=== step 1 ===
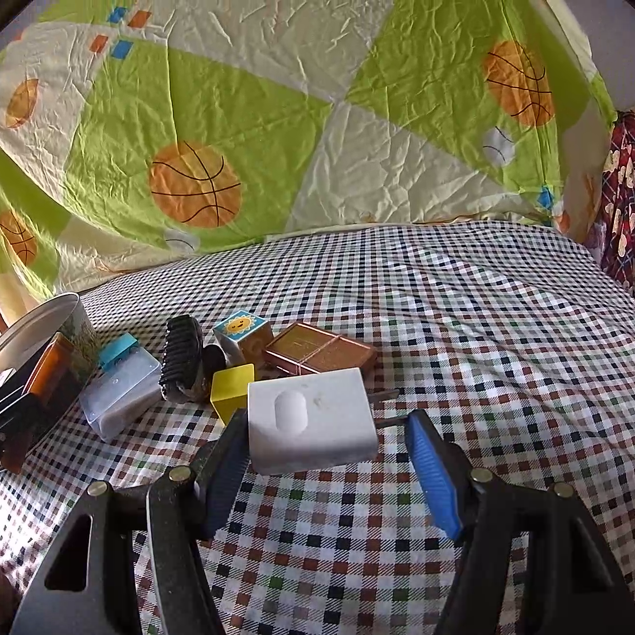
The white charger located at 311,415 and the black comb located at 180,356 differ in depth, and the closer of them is the white charger.
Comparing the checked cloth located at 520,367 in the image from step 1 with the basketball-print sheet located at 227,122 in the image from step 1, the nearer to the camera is the checked cloth.
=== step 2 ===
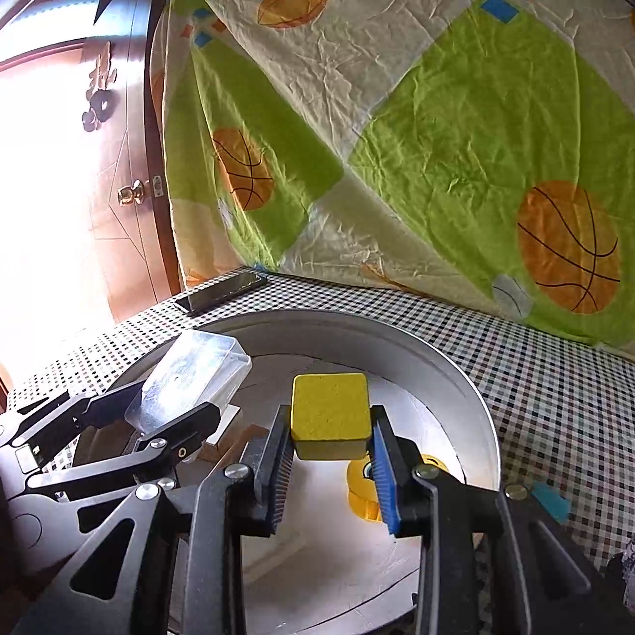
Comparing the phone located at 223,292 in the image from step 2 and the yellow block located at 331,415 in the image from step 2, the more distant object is the phone.
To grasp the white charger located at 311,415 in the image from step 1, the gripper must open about 46 millimetres.
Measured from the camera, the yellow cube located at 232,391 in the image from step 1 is 174 millimetres away.
